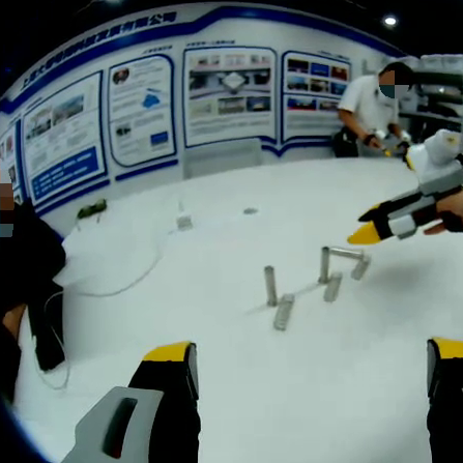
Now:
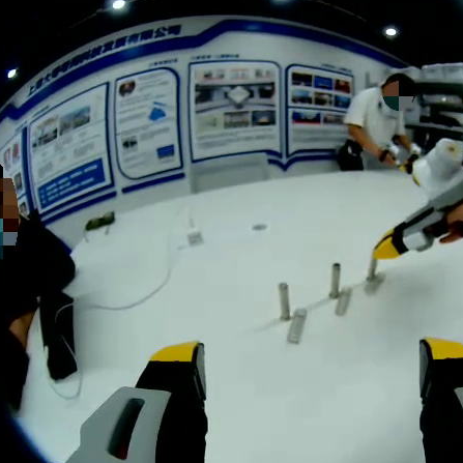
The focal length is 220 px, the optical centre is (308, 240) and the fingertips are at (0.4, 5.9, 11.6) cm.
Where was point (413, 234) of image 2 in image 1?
[401, 217]
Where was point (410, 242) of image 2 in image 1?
[397, 227]
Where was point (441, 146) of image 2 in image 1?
[440, 136]
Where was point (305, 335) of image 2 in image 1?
[293, 321]
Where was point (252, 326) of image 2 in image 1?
[239, 312]
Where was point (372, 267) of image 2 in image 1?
[362, 253]
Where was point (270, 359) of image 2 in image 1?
[257, 347]
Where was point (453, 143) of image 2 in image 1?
[451, 134]
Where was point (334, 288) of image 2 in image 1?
[323, 273]
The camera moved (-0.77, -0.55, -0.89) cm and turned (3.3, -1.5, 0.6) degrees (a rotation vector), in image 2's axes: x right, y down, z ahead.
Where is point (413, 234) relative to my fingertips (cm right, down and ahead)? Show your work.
Same point in image 1: (401, 217)
Lens distortion: small
With the camera's turn undone = (401, 217) rotated by (-3.3, 1.5, -0.6) degrees = (407, 229)
Disparity in x = 407 - 413 = -6 px, too small to triangulate
Depth by eye ≈ 26.0 cm
Right of the camera ≈ 13.6 cm
Down from the camera ≈ -0.7 cm
Offset = (right, down, depth) - fingertips = (13.6, -0.7, 26.0) - (0.4, 5.9, 11.6) = (13.2, -6.6, 14.4) cm
If I closed now, would that point be between the fingertips? no
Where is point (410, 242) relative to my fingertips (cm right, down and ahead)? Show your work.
Same point in image 1: (397, 227)
Lens distortion: small
With the camera's turn undone = (397, 227) rotated by (-3.3, 1.5, -0.6) degrees = (404, 239)
Disparity in x = 404 - 410 = -6 px, too small to triangulate
Depth by eye ≈ 26.6 cm
Right of the camera ≈ 13.4 cm
Down from the camera ≈ 0.3 cm
Offset = (right, down, depth) - fingertips = (13.4, 0.3, 26.6) - (0.4, 5.9, 11.6) = (13.0, -5.6, 15.0) cm
If I closed now, would that point be between the fingertips? no
